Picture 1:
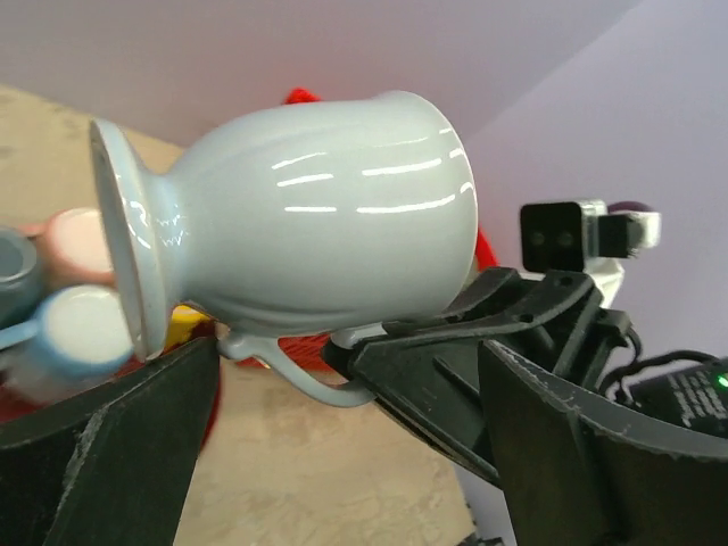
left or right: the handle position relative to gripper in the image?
left
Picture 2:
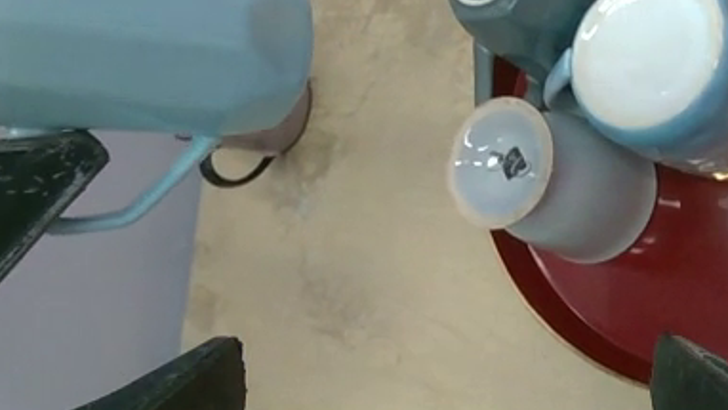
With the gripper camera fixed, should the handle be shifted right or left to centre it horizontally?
right
